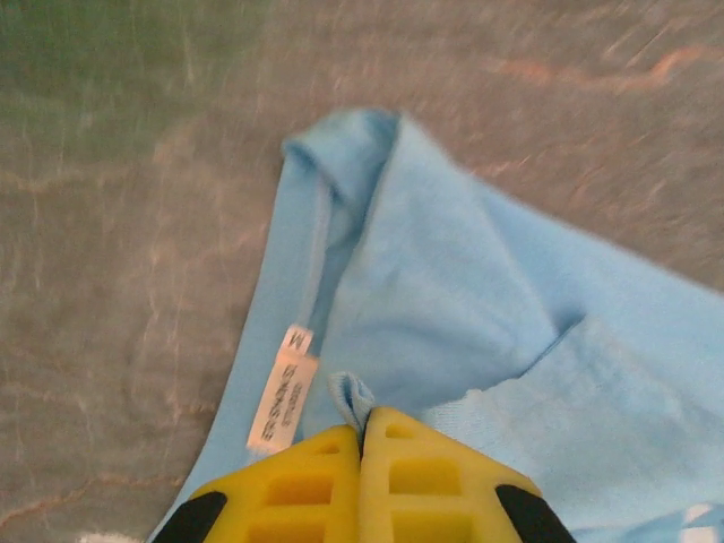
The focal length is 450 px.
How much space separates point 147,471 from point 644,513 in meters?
0.203

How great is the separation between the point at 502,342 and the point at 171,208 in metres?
0.146

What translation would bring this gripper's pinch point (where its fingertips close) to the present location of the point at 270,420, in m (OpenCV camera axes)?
(-0.034, 0.022, 0.076)

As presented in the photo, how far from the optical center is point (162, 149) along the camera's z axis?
0.174 metres

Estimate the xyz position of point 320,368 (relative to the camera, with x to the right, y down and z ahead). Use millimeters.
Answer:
(-14, 38, 175)

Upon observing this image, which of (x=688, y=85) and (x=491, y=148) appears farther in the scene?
(x=688, y=85)

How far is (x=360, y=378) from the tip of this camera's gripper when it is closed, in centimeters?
8.4

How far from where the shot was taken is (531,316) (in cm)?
19.2

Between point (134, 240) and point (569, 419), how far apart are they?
0.639ft

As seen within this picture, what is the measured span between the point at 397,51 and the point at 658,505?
22.7 cm

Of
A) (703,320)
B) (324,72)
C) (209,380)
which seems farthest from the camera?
(703,320)

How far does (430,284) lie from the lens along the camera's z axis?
0.183 metres

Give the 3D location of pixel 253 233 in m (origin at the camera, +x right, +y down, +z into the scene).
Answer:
(-0.041, -0.016, 0.178)

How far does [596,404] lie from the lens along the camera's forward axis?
0.195 metres

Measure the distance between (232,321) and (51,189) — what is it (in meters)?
0.083

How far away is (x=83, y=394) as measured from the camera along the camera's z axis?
0.525 feet

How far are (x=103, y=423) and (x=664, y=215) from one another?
0.264 meters

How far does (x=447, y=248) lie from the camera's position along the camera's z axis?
0.185 metres

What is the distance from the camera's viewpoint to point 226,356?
0.560ft

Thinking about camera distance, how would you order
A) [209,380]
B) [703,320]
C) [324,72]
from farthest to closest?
1. [703,320]
2. [324,72]
3. [209,380]

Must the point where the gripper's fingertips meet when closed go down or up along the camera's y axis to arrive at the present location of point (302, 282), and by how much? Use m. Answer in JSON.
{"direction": "up", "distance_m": 0.031}

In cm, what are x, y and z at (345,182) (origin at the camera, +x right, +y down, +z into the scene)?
(-0.4, -3.7, 18.3)

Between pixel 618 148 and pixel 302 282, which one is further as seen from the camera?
pixel 618 148

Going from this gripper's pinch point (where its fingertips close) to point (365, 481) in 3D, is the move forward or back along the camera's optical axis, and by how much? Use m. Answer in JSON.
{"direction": "back", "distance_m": 0.028}

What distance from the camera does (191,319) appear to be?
17.0 cm

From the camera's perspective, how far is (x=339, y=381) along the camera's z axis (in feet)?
0.294

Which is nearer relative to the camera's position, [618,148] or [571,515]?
[571,515]
